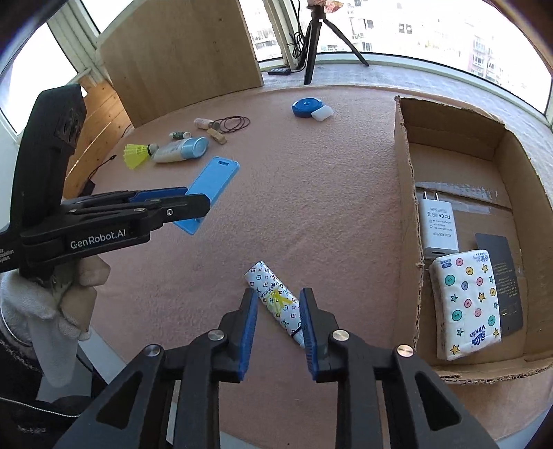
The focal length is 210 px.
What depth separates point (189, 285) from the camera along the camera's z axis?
206 mm

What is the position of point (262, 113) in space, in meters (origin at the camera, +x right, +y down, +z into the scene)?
(-0.026, -0.222, 0.327)

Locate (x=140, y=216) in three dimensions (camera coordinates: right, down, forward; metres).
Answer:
(-0.073, -0.013, 0.097)

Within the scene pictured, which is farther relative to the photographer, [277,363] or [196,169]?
[196,169]

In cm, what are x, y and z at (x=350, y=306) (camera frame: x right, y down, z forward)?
(5.8, 5.2, 15.6)

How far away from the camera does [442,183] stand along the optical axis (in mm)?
171

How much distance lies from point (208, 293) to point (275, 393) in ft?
0.368

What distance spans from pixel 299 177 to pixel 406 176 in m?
0.120

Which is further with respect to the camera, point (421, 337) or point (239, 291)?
point (239, 291)

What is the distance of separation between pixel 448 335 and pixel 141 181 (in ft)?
1.605

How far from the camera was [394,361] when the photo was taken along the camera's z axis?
61 mm

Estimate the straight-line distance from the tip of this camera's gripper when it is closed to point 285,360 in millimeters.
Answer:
62

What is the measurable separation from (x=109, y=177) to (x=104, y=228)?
0.568 m

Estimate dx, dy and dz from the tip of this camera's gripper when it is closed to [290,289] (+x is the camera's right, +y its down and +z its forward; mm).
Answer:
(10, 5, 47)

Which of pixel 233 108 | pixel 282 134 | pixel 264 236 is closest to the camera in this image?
pixel 264 236

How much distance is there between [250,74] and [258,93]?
3.01 inches

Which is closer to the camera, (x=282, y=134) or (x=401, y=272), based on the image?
(x=401, y=272)

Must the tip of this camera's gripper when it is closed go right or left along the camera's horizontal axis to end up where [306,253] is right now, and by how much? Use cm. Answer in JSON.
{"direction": "right", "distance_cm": 2.4}

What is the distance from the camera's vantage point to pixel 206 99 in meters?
0.465

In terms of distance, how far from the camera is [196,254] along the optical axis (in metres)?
0.222

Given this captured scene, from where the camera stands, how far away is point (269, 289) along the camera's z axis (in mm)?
172

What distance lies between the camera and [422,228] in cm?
14.1

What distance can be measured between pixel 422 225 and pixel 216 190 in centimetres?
17.2

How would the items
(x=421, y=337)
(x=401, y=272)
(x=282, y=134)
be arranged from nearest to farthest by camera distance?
(x=421, y=337) → (x=401, y=272) → (x=282, y=134)

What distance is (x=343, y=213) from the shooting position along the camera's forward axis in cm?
19.5

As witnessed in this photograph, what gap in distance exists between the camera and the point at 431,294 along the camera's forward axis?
13.4 centimetres

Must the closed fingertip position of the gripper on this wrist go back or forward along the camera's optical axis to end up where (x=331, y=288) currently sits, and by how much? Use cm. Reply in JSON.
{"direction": "forward", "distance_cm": 3.8}
